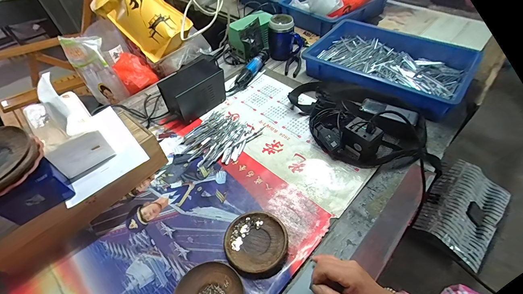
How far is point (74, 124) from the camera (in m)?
0.42
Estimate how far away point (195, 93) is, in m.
0.66
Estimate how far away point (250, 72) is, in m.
0.80
